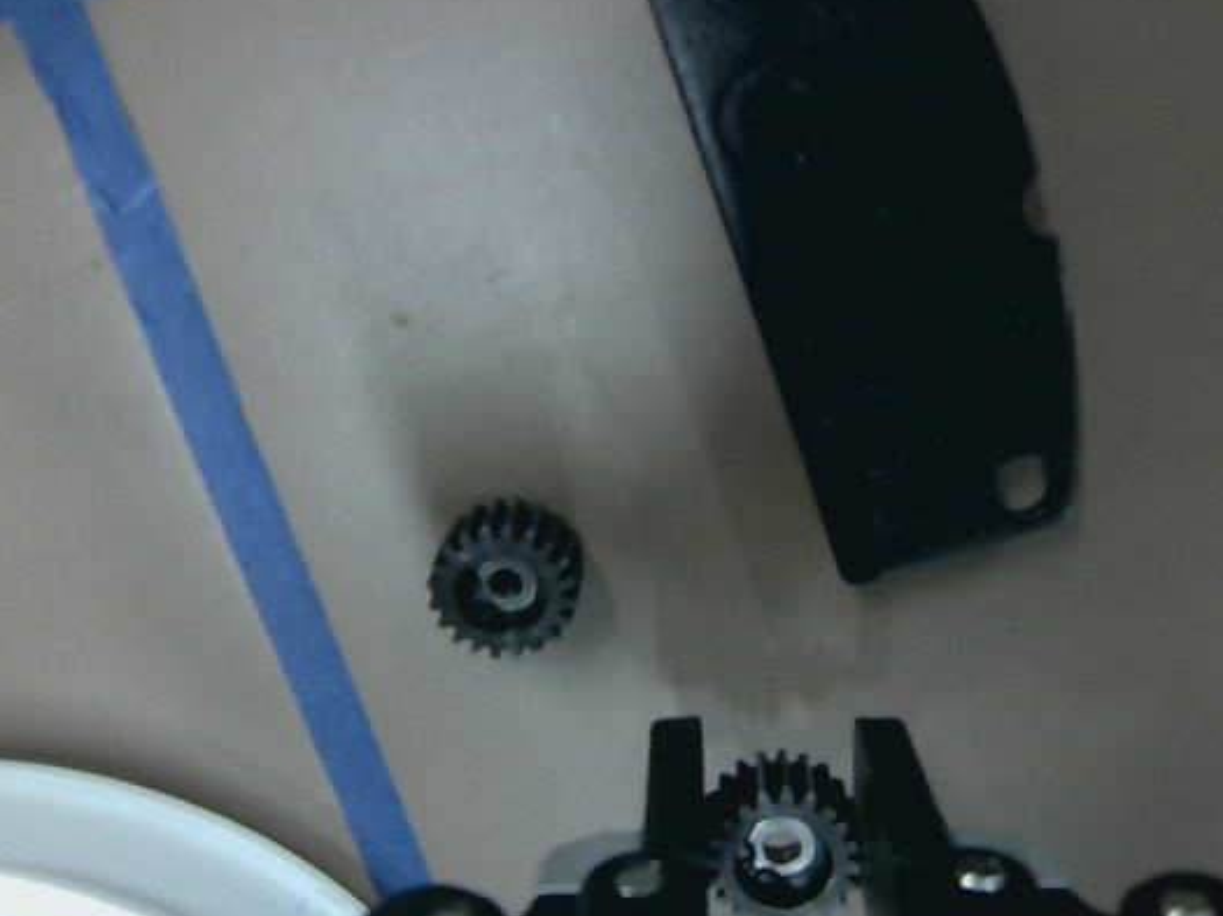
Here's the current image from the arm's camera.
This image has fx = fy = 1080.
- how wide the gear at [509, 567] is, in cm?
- 2.1 cm
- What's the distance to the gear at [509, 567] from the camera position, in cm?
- 15.7 cm
